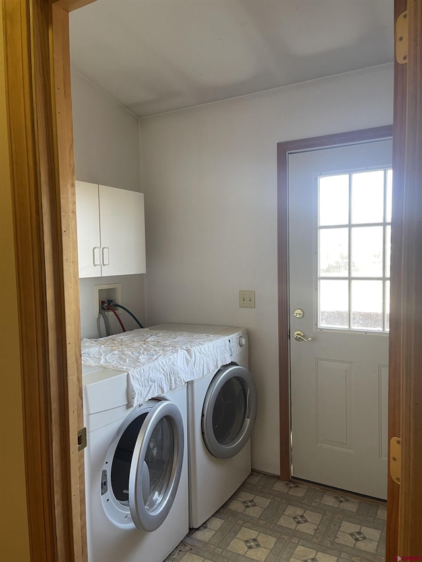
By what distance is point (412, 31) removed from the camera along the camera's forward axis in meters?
0.58

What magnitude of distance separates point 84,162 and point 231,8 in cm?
116

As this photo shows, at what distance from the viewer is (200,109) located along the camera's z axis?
258 centimetres

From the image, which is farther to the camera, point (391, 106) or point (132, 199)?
point (132, 199)

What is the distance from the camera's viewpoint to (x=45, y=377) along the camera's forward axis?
0.94m

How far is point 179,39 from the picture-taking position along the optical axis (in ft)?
6.42

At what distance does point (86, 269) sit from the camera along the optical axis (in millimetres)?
2100

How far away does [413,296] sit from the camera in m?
0.57

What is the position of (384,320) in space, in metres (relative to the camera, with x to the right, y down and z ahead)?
(0.93, 0.21, 2.13)

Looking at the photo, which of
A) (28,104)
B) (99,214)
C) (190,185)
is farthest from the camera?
(190,185)

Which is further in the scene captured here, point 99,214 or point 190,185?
point 190,185

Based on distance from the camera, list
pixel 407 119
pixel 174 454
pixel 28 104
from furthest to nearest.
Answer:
pixel 174 454
pixel 28 104
pixel 407 119

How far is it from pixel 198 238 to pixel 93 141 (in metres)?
0.88

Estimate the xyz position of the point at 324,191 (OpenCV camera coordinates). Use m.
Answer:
(0.65, -0.51, 2.27)

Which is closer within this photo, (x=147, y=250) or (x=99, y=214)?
(x=99, y=214)

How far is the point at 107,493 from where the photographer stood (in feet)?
4.79

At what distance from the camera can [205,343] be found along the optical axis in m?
2.01

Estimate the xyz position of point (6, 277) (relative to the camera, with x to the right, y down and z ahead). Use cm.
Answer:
(-51, -1, 99)

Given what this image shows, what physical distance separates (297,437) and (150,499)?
3.54 feet

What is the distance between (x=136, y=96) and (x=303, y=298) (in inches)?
64.4

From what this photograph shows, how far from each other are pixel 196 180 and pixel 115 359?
1391mm

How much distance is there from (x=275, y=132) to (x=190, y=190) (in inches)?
25.9

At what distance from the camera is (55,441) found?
3.14ft
